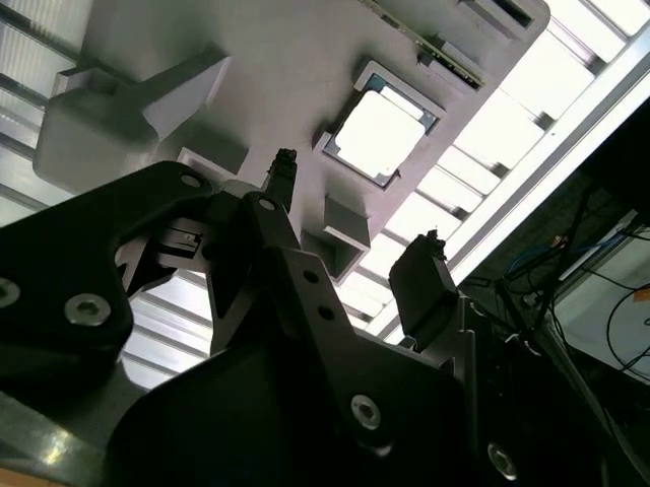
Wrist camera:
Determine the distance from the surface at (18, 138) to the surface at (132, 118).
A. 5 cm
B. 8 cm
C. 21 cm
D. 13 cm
C
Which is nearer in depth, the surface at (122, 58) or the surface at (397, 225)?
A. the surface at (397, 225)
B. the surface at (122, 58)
B
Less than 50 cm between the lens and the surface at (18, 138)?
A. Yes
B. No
A
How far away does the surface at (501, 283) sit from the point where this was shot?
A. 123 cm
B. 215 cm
A
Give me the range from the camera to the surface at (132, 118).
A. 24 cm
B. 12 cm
B
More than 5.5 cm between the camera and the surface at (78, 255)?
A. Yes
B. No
A
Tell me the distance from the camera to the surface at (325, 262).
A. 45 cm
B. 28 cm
B
